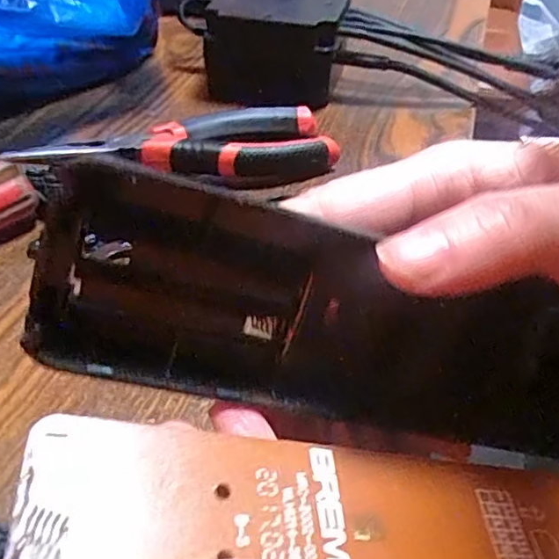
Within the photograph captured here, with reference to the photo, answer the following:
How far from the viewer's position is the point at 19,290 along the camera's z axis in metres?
0.236

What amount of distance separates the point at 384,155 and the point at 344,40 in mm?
75

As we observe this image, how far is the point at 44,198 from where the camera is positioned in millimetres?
273

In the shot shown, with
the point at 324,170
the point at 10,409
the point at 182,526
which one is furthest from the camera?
the point at 324,170

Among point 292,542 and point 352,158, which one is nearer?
point 292,542

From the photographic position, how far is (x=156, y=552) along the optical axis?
0.339 feet

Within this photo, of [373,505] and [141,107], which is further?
[141,107]

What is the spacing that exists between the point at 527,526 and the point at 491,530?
0.035 ft

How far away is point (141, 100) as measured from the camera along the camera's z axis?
14.12 inches

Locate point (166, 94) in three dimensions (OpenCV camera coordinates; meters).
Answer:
(-0.069, -0.113, 0.369)

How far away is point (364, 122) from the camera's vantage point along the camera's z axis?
1.143ft

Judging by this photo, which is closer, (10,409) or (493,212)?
(493,212)

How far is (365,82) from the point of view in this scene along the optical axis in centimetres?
38.7

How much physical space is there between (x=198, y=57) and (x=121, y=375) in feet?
1.086

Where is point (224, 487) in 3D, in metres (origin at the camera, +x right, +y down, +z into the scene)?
(-0.011, 0.040, 0.117)

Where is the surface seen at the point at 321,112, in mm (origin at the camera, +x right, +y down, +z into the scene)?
(24, -97, 353)

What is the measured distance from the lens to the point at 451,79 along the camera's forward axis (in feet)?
1.158

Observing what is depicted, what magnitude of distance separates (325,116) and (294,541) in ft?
0.913

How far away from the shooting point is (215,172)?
0.291 meters

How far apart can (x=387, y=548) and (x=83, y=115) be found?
0.978ft

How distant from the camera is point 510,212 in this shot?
0.119 metres

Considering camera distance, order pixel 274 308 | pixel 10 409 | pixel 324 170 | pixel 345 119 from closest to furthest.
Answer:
1. pixel 274 308
2. pixel 10 409
3. pixel 324 170
4. pixel 345 119

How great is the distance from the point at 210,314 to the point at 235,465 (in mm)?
32
